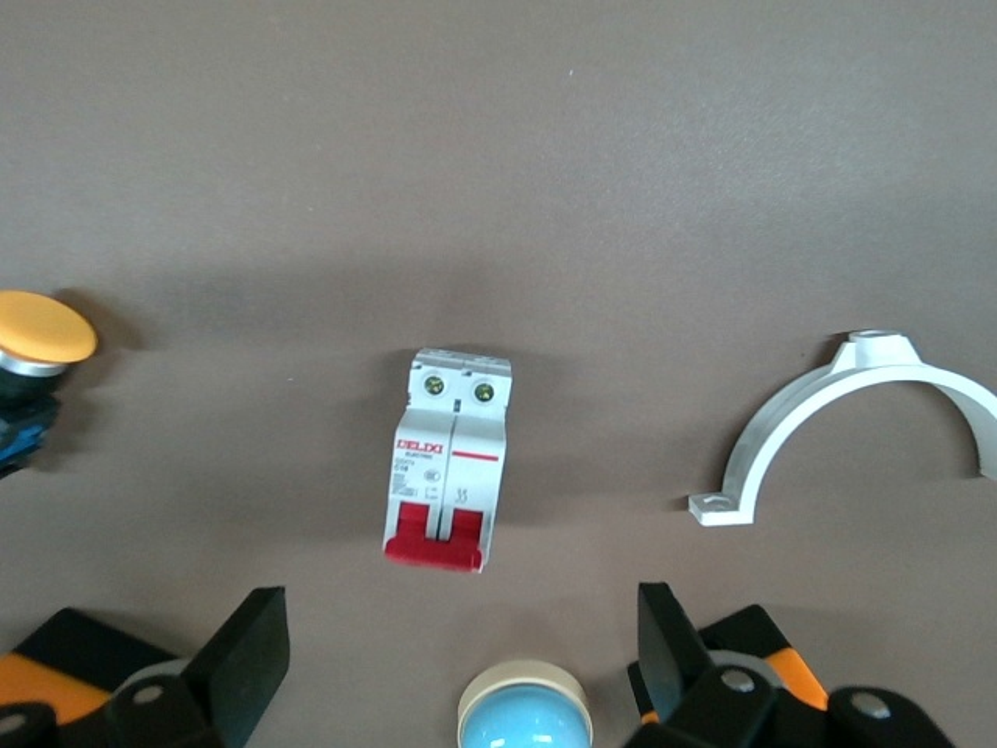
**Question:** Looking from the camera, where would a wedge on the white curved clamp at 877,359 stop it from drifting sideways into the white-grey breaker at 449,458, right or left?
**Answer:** Left

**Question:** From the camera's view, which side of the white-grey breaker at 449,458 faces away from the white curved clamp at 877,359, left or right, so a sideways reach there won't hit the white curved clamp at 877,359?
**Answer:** Left

